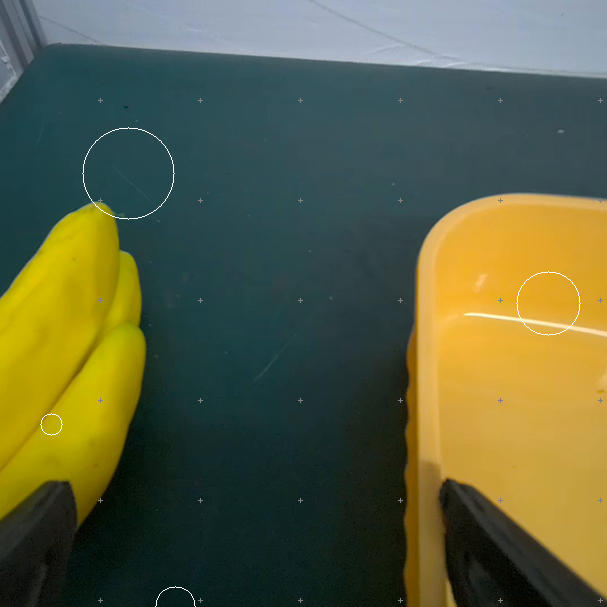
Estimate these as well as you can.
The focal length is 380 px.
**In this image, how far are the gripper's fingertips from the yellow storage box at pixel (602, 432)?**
About 0.16 m.

